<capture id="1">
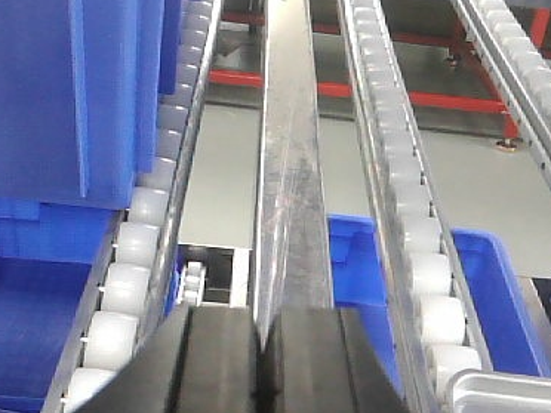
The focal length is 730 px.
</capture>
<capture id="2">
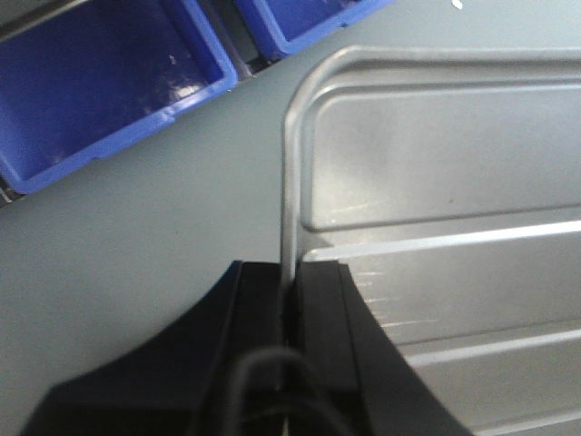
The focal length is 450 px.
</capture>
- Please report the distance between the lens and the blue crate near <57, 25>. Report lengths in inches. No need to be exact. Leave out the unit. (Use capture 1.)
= 13
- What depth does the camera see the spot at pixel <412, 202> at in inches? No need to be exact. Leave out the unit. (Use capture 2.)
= 6
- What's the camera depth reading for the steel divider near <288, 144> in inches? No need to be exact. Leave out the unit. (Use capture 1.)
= 21
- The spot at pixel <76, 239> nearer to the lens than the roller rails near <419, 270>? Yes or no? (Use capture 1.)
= No
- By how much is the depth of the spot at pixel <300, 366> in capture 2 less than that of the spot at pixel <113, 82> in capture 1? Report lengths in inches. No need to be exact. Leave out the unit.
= 11
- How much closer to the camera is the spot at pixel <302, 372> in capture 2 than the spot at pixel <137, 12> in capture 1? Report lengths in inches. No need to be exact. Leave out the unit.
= 11
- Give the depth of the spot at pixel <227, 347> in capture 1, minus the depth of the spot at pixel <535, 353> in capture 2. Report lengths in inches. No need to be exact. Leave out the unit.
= -4
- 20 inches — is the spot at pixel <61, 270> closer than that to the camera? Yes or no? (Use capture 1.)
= No
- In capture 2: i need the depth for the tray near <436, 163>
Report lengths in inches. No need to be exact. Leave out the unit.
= 6
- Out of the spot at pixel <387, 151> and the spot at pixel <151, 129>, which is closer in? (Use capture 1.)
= spot at pixel <151, 129>
